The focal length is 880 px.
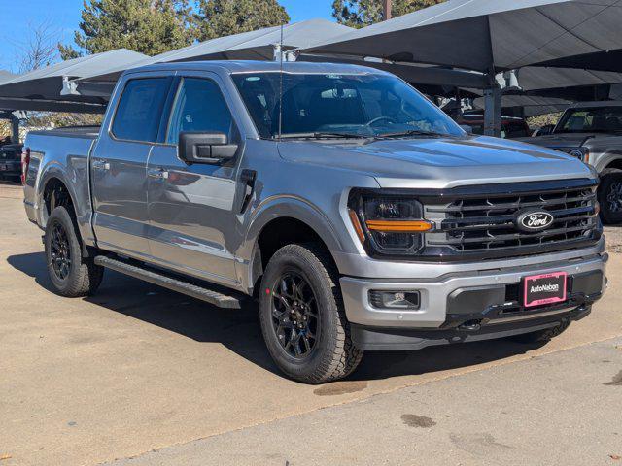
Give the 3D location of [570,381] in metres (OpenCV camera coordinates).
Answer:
(1.50, 0.86, 5.10)

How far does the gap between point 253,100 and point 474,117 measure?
18867 millimetres

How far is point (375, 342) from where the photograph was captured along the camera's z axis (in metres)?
4.71

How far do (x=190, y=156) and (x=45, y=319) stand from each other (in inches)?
90.0

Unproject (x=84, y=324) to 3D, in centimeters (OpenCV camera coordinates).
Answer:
(-173, 70, 673)

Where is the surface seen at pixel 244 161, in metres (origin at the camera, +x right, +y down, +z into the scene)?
(-0.41, -0.44, 5.43)

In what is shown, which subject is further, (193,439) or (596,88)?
(596,88)

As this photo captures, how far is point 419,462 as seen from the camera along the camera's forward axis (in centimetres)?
390

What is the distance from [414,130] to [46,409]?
114 inches

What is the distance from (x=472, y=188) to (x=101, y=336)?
3081 mm

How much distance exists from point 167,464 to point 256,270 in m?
1.73

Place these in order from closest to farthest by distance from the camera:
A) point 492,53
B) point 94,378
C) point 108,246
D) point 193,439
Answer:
1. point 193,439
2. point 94,378
3. point 108,246
4. point 492,53

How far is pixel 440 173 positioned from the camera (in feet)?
15.0

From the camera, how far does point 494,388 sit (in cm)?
496

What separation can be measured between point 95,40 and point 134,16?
8.30 ft

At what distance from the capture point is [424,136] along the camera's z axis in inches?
225

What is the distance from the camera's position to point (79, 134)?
25.2 feet

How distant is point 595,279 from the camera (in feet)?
16.8

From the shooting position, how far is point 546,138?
41.4 ft

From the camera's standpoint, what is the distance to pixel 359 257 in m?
4.59

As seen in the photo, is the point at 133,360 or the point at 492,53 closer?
the point at 133,360

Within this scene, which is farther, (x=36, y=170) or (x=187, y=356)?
(x=36, y=170)

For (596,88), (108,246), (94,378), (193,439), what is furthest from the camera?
(596,88)
